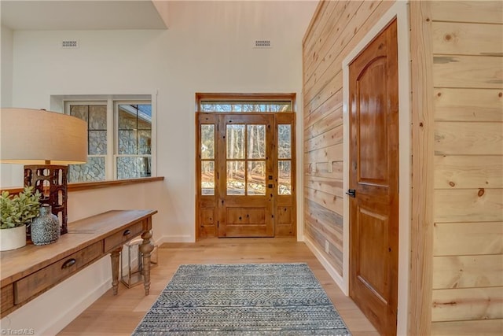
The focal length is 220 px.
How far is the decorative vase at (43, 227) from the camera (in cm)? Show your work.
Edge pixels: (45, 204), (45, 244)
Actual size ≈ 20.8 cm
Size in pixels = 244 − 204 = 40 px
Depth = focal length × actual size ÷ size in pixels = 220 × 20.8 ÷ 40 = 114.4 cm
